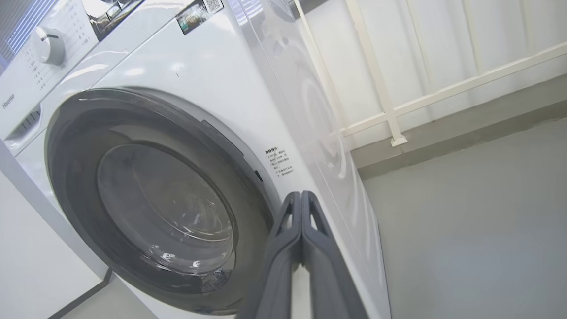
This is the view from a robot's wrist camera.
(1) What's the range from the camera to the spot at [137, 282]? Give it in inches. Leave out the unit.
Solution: 21.5
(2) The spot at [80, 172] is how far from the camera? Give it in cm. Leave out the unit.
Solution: 47.7
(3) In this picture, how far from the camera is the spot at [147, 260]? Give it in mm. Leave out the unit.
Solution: 550
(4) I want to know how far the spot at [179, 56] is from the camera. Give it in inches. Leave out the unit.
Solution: 13.0
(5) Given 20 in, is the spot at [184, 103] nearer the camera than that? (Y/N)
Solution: Y
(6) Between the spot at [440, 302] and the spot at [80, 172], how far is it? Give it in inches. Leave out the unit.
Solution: 30.8
